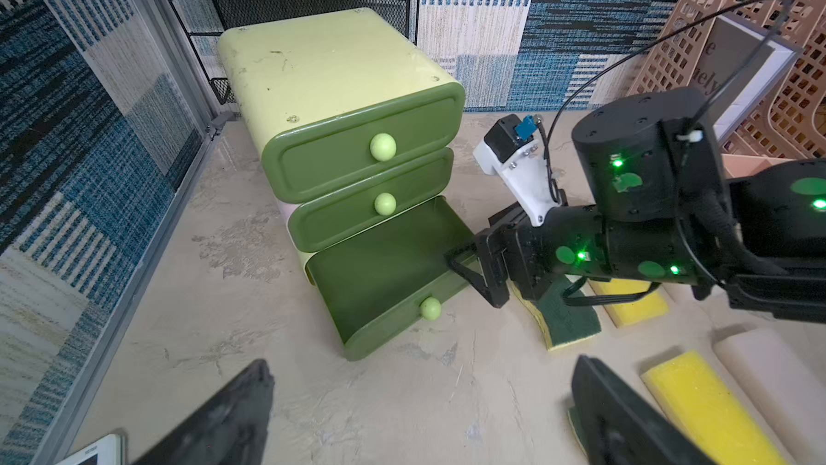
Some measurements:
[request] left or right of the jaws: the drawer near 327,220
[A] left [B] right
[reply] [A] left
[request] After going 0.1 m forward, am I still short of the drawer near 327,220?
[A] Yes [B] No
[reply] [A] Yes
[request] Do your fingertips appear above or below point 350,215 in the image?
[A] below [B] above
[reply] [A] below
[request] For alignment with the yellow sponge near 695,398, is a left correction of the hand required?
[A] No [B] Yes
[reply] [A] No
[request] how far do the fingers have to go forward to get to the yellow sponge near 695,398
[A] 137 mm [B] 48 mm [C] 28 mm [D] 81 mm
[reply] [A] 137 mm
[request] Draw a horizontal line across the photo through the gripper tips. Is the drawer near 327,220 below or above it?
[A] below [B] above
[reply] [B] above
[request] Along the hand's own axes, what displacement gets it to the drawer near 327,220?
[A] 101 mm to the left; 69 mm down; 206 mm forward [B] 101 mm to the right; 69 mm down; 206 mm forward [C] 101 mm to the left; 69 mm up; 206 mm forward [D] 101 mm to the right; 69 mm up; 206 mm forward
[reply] [A] 101 mm to the left; 69 mm down; 206 mm forward
